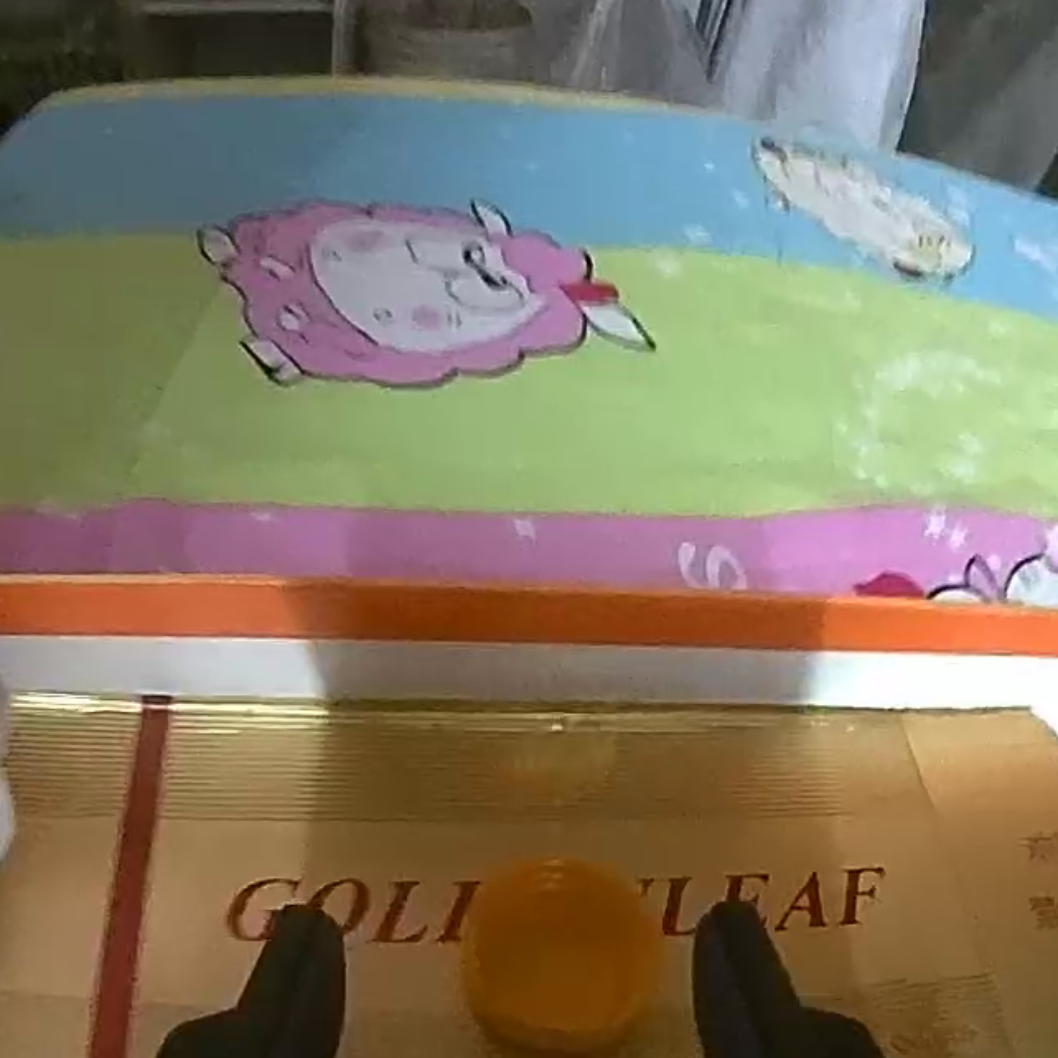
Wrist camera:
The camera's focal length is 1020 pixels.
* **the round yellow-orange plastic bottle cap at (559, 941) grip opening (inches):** 1.2
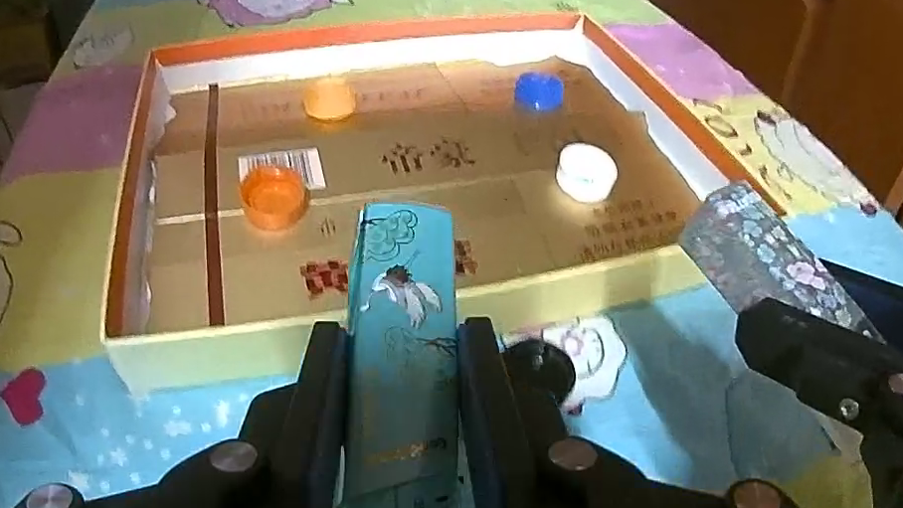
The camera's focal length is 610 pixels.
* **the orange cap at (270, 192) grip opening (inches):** 1.2
